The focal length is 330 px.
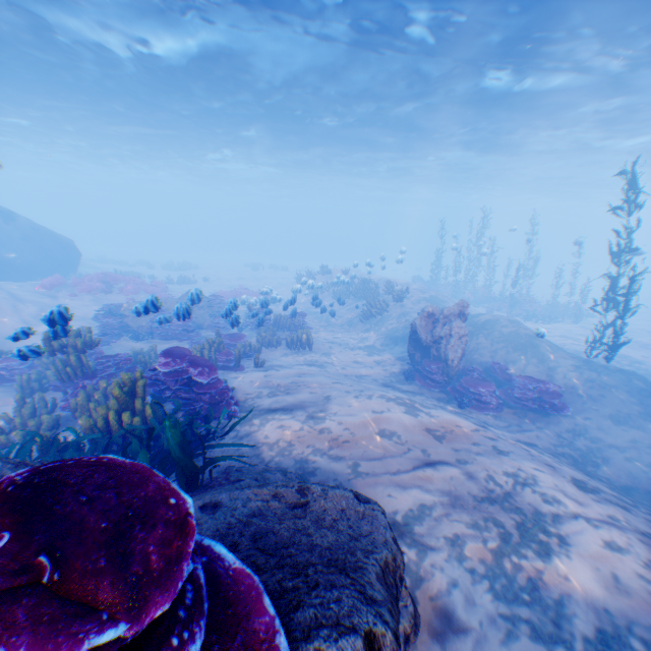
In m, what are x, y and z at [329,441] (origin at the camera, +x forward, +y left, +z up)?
(5.41, -0.06, -1.93)

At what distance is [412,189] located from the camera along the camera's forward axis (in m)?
51.2

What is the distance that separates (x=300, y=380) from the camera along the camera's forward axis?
8.73 m

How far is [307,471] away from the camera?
4.73m

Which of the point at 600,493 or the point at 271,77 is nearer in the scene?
the point at 600,493

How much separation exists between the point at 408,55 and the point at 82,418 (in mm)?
17923

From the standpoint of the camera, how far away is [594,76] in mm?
15141

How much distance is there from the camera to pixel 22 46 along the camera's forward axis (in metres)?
15.5

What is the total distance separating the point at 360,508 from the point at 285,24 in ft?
54.8

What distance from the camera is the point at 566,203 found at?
56.8m

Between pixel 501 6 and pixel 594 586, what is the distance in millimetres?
15909

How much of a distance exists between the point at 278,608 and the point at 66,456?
448cm

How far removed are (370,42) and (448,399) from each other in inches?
575

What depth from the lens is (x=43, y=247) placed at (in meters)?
22.8

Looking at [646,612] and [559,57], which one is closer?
[646,612]

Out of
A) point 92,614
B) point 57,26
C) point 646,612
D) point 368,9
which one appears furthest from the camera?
point 57,26

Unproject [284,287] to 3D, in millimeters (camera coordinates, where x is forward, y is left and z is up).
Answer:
(28859, 3653, 3382)

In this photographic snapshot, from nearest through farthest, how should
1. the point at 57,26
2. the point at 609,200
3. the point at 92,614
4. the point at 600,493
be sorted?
the point at 92,614 < the point at 600,493 < the point at 57,26 < the point at 609,200

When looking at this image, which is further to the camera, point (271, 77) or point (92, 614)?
point (271, 77)

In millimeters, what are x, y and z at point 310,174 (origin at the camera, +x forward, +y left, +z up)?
(43531, 1973, 20201)

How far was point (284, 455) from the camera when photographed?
5.12 m

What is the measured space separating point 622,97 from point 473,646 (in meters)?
24.8

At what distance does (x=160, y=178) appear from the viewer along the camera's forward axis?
55406 mm
